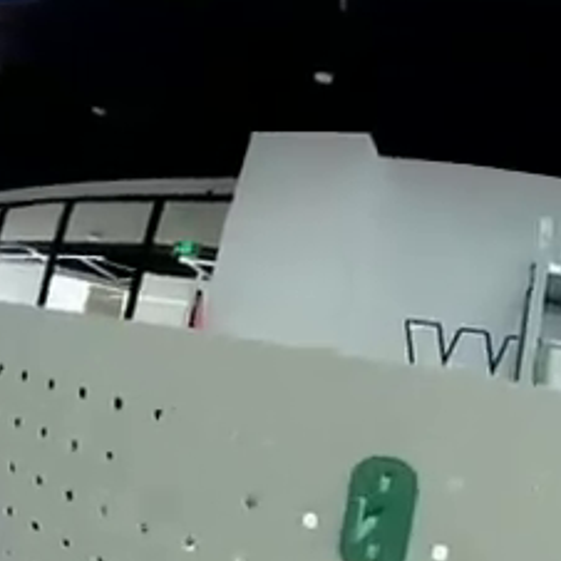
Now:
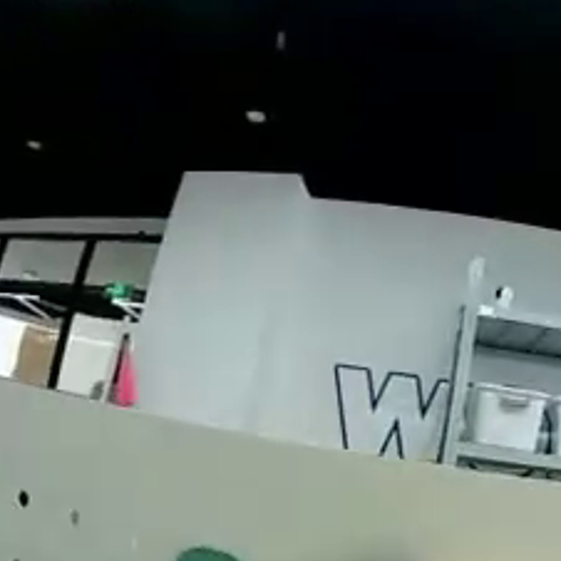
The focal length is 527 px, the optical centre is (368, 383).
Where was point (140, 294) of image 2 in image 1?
[210, 251]
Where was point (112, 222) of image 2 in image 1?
[185, 182]
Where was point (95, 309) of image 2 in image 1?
[164, 268]
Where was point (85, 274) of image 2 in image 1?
[154, 234]
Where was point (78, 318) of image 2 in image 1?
[147, 278]
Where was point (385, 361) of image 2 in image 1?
[456, 317]
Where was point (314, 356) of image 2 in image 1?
[385, 311]
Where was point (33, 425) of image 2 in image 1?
[218, 362]
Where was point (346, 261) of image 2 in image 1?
[417, 219]
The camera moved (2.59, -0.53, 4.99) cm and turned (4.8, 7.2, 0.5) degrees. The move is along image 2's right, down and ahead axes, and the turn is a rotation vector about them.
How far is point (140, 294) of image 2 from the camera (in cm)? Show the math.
In image 1: (210, 251)
Lens distortion: too large to triangulate
Depth by eye ≈ 352.5 cm
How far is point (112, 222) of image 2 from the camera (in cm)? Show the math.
In image 1: (185, 182)
Lens distortion: too large to triangulate
Depth by eye ≈ 367.6 cm
